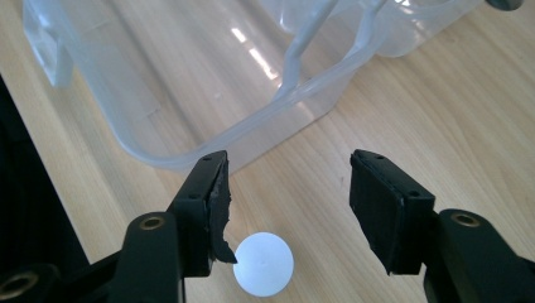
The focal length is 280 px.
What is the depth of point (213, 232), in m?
0.075
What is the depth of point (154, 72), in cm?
27.7
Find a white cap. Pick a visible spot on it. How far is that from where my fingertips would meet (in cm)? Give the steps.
Where the fingertips would meet: at (288, 167), depth ~ 11.2 cm
White cap: at (264, 264), depth ~ 17.6 cm
Forward = object depth - fingertip depth = 17.6 - 11.2 = 6.4 cm
Right of the fingertips ~ -1.1 cm
Down from the fingertips ~ 6.6 cm
Distance = sqrt(forward**2 + right**2 + down**2) = sqrt(6.4**2 + (-1.1)**2 + 6.6**2) = 9.3 cm
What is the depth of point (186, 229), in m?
0.072
